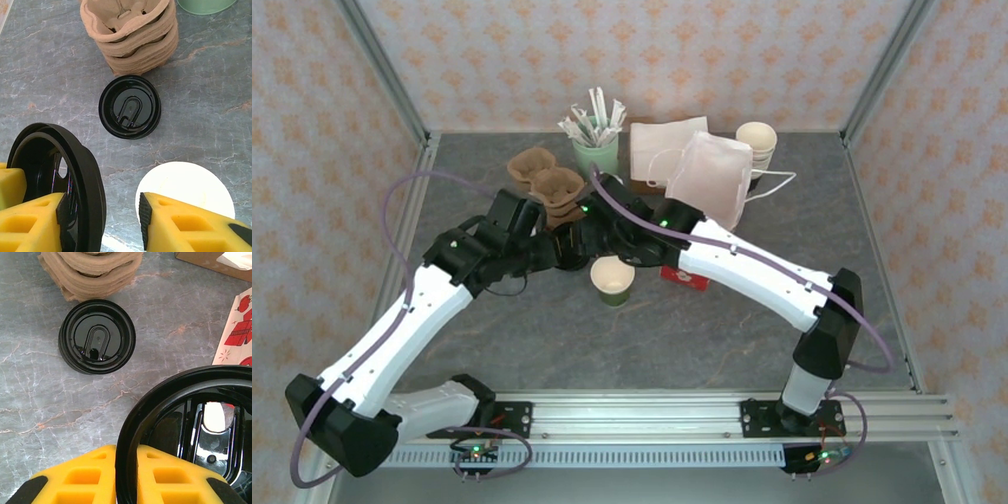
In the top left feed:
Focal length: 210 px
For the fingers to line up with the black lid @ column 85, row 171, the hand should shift 0.3 inches to the left.
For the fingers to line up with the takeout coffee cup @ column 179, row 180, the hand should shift 3.0 inches to the right.
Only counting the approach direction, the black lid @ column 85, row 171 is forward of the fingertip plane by 0.2 inches.
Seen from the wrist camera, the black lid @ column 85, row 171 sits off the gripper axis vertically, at 0.5 inches up.
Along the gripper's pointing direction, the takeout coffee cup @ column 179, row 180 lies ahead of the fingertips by 3.5 inches.
